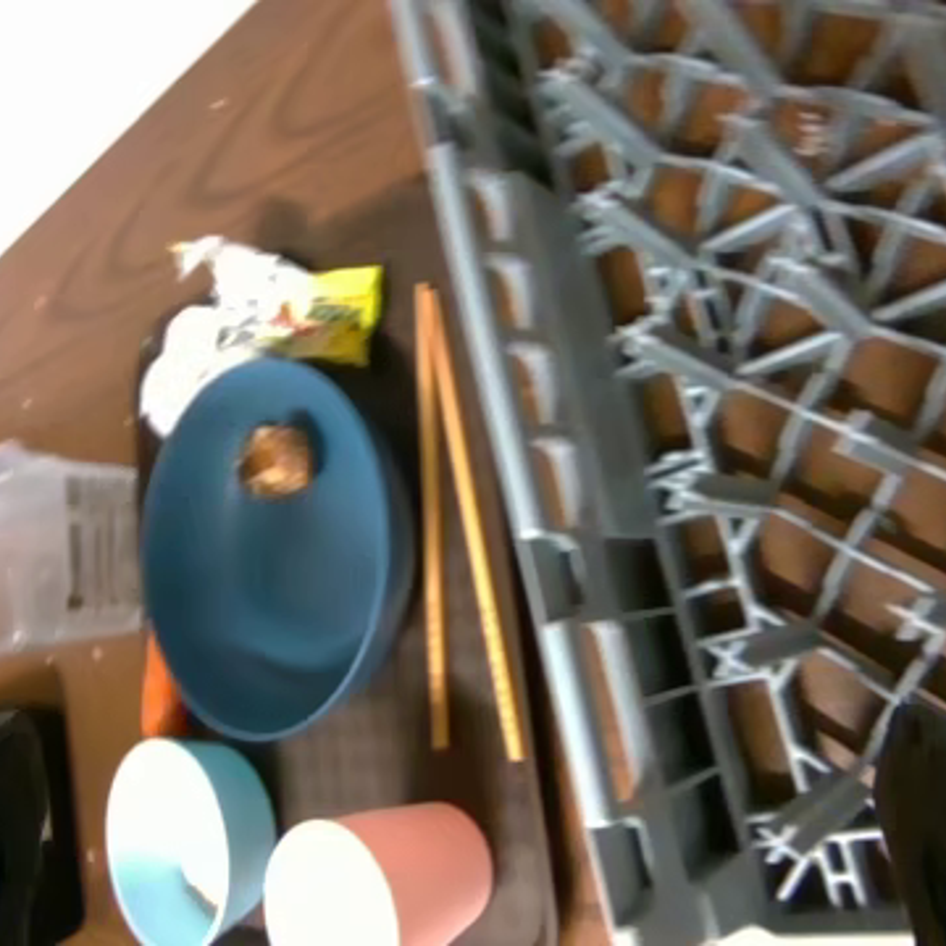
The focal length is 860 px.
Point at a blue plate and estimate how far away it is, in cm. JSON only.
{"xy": [274, 574], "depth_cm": 50.9}
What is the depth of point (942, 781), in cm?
8.2
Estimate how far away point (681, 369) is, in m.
0.319
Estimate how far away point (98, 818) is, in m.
0.609
